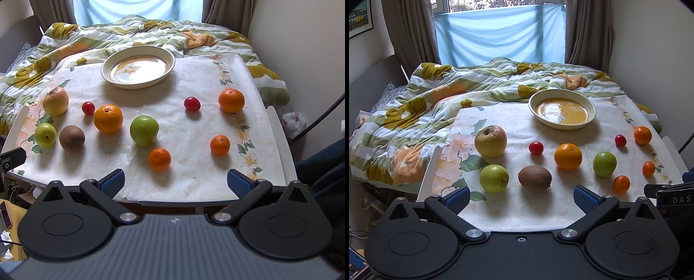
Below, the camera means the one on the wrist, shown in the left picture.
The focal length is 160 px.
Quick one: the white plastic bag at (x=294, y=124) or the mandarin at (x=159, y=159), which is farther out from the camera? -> The white plastic bag.
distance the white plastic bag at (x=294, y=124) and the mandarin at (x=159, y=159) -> 76.7 cm.
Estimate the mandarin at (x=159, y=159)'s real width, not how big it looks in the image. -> 3.6 cm.
